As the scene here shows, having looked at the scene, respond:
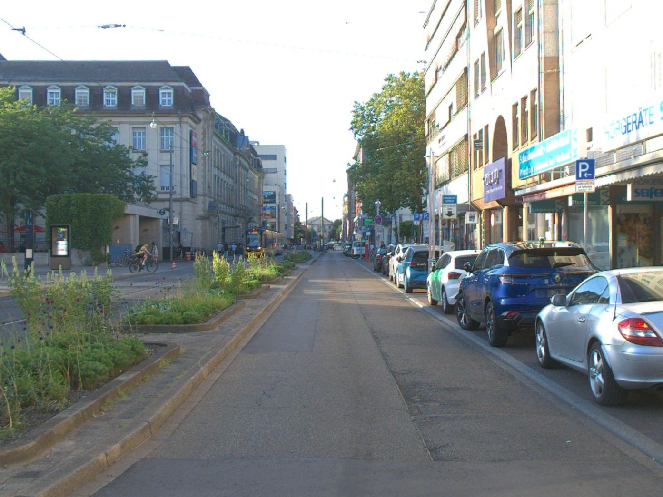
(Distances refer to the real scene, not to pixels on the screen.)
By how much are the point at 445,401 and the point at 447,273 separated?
34.9ft

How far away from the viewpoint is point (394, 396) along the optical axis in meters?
8.27

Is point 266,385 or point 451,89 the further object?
point 451,89

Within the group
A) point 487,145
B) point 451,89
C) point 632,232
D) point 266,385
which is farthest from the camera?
point 451,89

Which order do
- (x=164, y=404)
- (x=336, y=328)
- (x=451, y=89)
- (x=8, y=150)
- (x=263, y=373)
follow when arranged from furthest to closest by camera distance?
(x=8, y=150) → (x=451, y=89) → (x=336, y=328) → (x=263, y=373) → (x=164, y=404)

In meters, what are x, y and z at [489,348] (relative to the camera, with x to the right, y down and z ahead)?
(2.52, 1.52, 12.22)

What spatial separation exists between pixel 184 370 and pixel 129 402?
6.70 ft

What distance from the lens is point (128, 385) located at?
784cm

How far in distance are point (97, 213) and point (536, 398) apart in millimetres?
51732

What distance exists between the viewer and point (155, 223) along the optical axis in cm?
7465

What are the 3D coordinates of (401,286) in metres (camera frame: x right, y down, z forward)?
(2.66, 1.37, 29.08)

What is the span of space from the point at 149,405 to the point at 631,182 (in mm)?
12575

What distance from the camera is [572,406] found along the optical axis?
7.85 meters

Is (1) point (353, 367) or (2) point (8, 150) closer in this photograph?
(1) point (353, 367)

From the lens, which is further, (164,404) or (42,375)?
(164,404)

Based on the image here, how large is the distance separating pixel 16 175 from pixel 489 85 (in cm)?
3778

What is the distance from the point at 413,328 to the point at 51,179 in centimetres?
4967

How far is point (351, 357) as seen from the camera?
1116 centimetres

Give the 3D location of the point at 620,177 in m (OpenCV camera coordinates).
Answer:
(6.29, -1.47, 16.53)

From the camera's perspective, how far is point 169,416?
23.3 ft

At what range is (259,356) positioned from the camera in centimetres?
1119

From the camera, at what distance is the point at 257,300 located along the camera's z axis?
20779 millimetres

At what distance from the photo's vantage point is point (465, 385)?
8.83m
